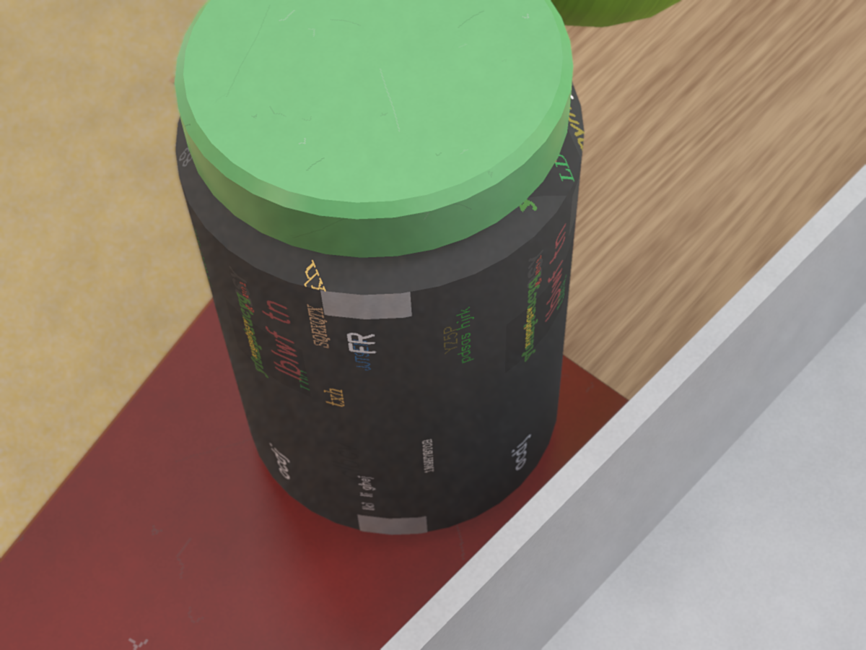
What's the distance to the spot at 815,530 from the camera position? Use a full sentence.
Along the camera's viewing axis, the spot at 815,530 is 0.332 meters out.

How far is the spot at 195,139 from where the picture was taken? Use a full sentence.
From the lens, the spot at 195,139 is about 0.244 meters away.

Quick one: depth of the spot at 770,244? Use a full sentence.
By my estimate, the spot at 770,244 is 0.384 meters from the camera.

